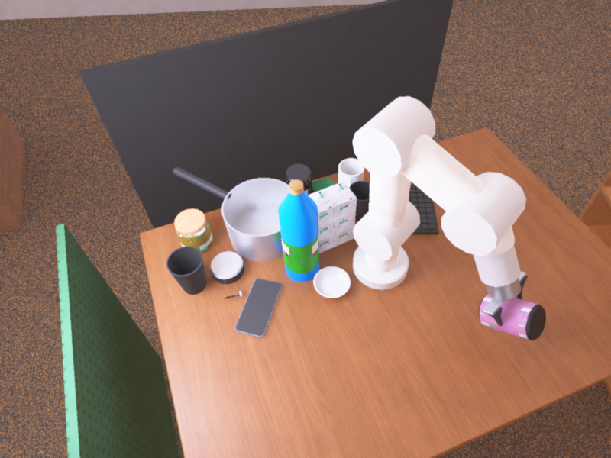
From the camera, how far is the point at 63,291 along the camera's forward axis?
41.04 inches

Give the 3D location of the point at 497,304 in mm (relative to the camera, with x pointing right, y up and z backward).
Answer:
(378, -150, -895)

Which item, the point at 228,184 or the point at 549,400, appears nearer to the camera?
the point at 549,400

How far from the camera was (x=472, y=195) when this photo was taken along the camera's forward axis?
0.80 meters

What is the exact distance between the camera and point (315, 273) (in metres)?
1.16

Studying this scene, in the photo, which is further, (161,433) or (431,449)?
(161,433)

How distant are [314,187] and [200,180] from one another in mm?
325

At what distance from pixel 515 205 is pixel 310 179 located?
0.58 metres

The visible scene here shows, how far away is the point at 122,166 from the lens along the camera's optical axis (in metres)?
2.57

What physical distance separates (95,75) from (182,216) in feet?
1.54

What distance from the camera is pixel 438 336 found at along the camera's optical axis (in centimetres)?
105.5

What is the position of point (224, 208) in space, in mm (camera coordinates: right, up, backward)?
(-211, 53, -1192)

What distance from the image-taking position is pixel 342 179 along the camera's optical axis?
4.177 feet

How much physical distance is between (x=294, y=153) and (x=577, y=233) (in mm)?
971

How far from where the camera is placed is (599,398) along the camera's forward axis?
1689 millimetres

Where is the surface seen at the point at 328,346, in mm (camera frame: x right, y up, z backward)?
(52, -271, -1050)

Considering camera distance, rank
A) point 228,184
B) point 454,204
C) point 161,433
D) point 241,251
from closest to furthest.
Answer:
point 454,204
point 241,251
point 161,433
point 228,184

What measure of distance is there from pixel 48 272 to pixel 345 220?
5.394 feet

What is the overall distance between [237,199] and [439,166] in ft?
2.01

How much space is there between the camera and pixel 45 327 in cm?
195.3

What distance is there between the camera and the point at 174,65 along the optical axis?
130.2 centimetres

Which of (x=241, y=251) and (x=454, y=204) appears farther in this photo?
(x=241, y=251)

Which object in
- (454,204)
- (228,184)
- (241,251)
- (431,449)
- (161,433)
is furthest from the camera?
(228,184)
